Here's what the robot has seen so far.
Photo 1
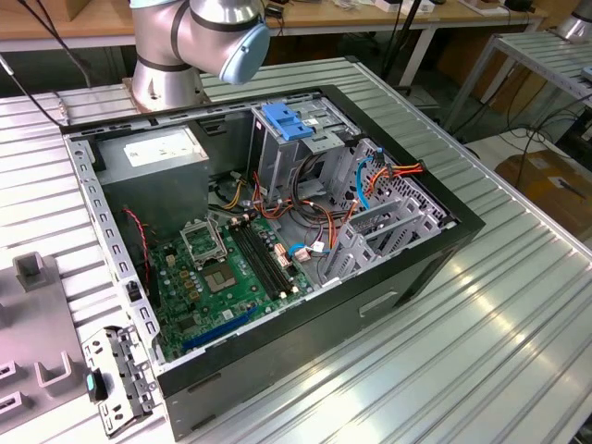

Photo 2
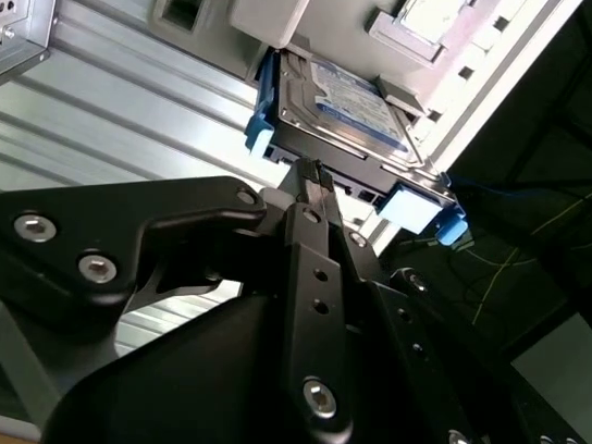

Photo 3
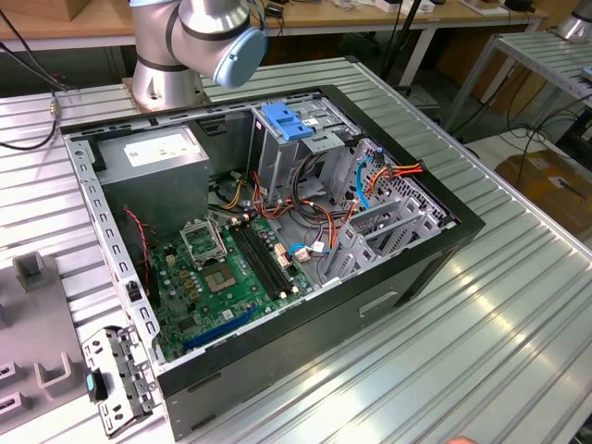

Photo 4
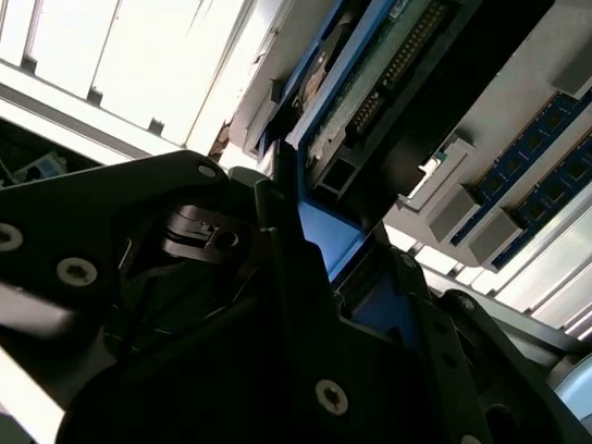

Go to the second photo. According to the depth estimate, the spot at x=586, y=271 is 1.580 metres from the camera.
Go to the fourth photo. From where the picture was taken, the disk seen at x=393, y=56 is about 0.114 metres away.
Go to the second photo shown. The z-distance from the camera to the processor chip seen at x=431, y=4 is 0.290 metres.
